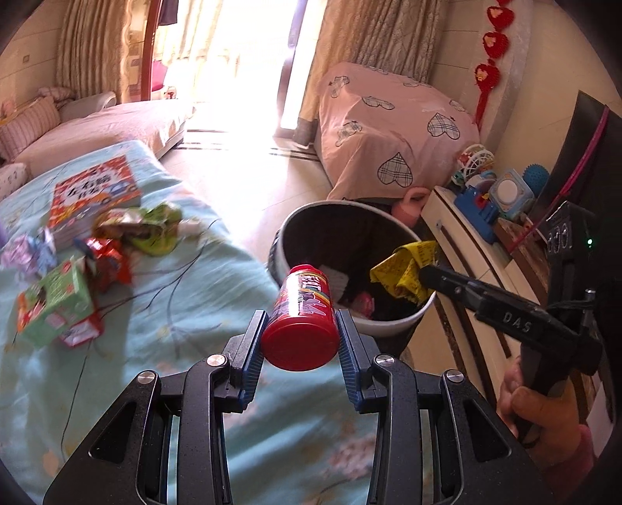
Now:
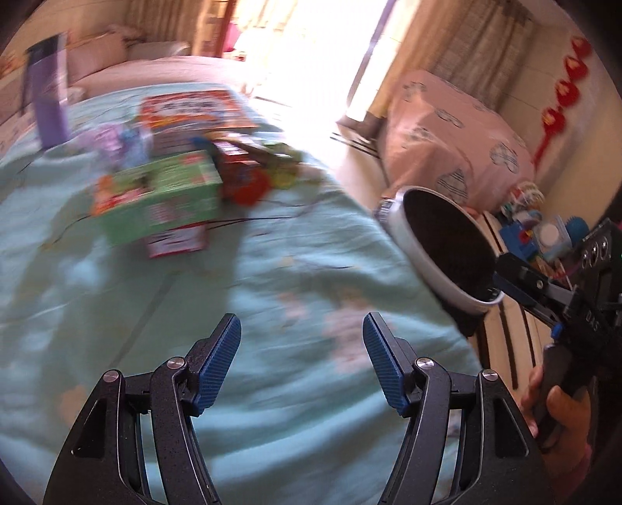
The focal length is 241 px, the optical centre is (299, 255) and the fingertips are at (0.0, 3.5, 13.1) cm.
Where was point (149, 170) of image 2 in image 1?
[44, 285]
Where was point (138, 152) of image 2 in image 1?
[47, 255]
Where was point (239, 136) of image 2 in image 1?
[119, 214]
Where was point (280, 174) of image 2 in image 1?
[162, 240]
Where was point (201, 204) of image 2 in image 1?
[78, 307]
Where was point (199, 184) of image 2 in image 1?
[69, 293]
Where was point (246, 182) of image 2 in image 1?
[118, 268]
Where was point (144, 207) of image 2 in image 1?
[45, 319]
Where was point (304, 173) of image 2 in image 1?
[182, 232]
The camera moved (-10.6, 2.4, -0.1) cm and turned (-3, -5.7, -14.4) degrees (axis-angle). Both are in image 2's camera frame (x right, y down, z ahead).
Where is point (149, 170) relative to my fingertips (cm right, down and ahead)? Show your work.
Match in image 1: (44, 285)
Lens distortion: too large to triangulate
Depth ≈ 13.9 cm
Right of the camera ≈ -10.6 cm
Down from the camera ≈ -6.0 cm
Offset = (right, down, depth) - fingertips = (-10.6, -6.0, 13.9) - (0.0, 3.5, 13.1) = (-10.6, -9.5, 0.8) cm
If I closed now, would that point be between the fingertips? no
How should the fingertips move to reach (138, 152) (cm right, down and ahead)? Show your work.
Match in image 1: (47, 255)
Lens distortion: too large to triangulate
Depth ≈ 18.2 cm
Right of the camera ≈ -15.9 cm
Down from the camera ≈ -10.1 cm
Offset = (right, down, depth) - fingertips = (-15.9, -10.1, 18.2) - (0.0, 3.5, 13.1) = (-15.9, -13.6, 5.1) cm
If I closed now, would that point be between the fingertips? no
